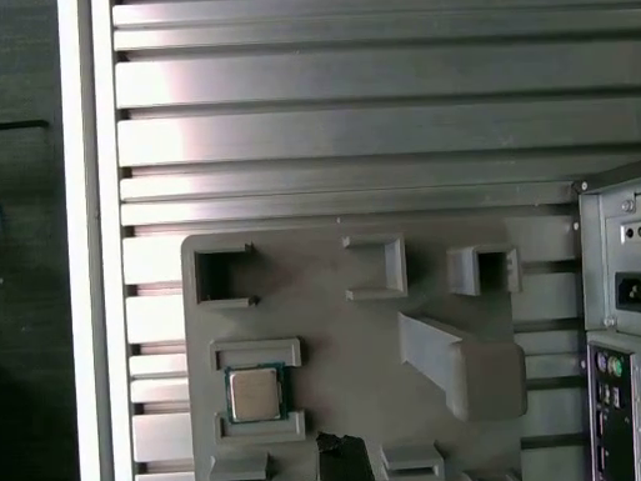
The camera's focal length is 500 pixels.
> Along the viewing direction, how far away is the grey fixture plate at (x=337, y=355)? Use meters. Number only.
0.325
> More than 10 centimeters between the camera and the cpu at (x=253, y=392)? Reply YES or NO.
YES
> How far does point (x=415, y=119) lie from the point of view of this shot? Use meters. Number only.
0.343
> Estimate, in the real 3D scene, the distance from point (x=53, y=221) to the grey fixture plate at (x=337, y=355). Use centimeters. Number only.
108.1
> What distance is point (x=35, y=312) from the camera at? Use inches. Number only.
45.5
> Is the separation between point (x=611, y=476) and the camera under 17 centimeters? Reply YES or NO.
NO
